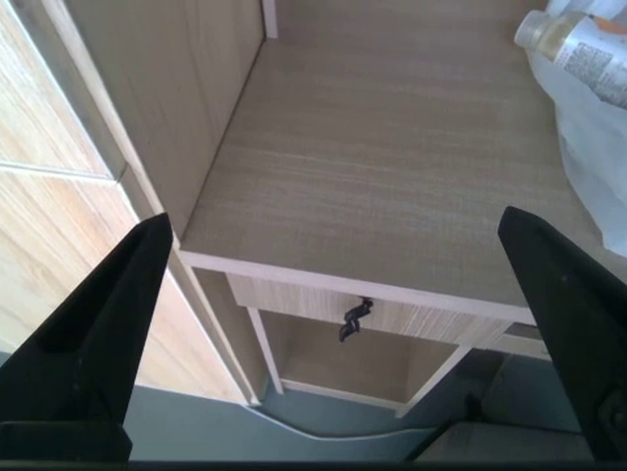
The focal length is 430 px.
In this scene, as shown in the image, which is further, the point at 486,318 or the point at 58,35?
the point at 486,318

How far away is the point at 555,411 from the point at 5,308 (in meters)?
0.997

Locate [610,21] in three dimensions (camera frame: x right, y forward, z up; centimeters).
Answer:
(28.8, 43.3, 20.7)

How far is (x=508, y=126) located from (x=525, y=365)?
2.268 feet

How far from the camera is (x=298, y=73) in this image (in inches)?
18.86

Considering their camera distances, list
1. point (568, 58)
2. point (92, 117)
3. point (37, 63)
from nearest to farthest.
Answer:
point (37, 63)
point (92, 117)
point (568, 58)

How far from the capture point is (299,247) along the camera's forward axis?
1.175 feet

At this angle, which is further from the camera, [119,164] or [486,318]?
[486,318]

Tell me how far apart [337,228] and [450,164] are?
13.1 cm

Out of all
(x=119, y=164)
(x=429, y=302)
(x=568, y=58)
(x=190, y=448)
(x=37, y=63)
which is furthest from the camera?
(x=190, y=448)

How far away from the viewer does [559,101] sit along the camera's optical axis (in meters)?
0.394

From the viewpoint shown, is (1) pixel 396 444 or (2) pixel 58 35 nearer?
(2) pixel 58 35

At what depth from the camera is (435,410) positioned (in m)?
0.892

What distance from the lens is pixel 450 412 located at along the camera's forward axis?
889mm

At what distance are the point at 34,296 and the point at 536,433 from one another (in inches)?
35.68

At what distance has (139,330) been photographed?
10.6 cm

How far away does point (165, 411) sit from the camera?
878 mm

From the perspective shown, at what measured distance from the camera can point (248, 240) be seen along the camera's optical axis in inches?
14.23

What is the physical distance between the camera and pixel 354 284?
13.66 inches

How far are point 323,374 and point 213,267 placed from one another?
532 mm

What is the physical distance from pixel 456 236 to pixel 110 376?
32.3 cm

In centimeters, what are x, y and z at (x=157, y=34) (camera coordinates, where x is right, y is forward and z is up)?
(-9.7, 26.4, 12.5)

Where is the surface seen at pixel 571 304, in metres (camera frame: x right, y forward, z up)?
(0.058, 0.099, -0.015)
